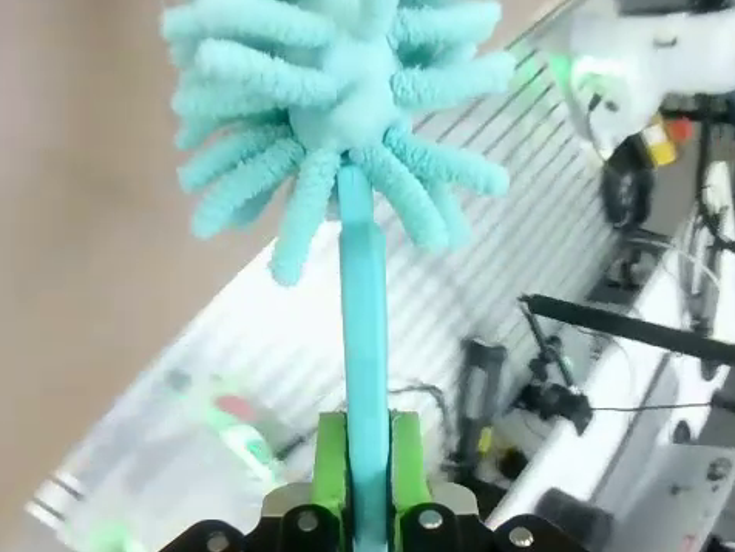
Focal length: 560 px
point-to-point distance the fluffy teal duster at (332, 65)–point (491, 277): 0.66 m
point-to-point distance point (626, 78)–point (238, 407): 0.66 m
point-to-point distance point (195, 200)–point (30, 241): 0.11 m
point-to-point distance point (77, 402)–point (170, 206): 0.14 m
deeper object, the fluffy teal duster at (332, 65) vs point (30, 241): Point (30, 241)
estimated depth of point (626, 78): 0.70 m
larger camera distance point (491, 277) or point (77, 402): Point (491, 277)
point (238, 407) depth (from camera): 0.53 m
